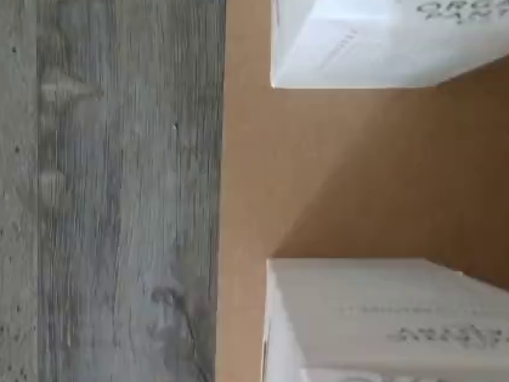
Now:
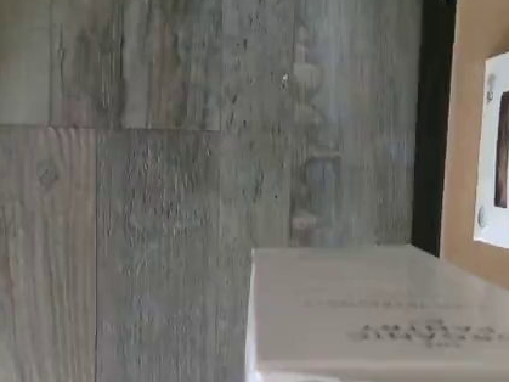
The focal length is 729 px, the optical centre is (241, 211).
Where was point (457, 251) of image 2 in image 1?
[246, 108]
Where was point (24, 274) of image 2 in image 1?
out of view
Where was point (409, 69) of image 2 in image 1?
out of view
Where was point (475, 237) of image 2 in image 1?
[273, 84]
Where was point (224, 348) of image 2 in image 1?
out of view
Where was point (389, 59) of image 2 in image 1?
out of view
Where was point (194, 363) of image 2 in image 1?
out of view
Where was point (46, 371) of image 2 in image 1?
out of view
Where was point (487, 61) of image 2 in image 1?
out of view
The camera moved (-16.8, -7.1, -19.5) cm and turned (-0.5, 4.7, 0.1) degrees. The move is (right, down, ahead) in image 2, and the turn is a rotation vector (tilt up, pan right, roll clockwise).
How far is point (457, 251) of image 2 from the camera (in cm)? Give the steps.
In image 1: (246, 108)
Lens distortion: small
With the camera's turn undone = (246, 108) rotated by (0.5, -4.7, -0.1) degrees = (186, 101)
Shift in x = 186 - 457 = -271 px
Pixels from centre = 186 - 241 = -55 px
Depth = (focal length * move right - pixels from centre * move ahead) / shift = (729 * (-16.8) - (-55) * (-19.5)) / (-271) = (-12247.2 - 1072.5) / (-271) = -13319.7 / (-271) = 49.2 cm
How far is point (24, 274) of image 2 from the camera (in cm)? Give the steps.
In image 1: out of view, so can't triangulate
Estimated depth ~ 52.9 cm
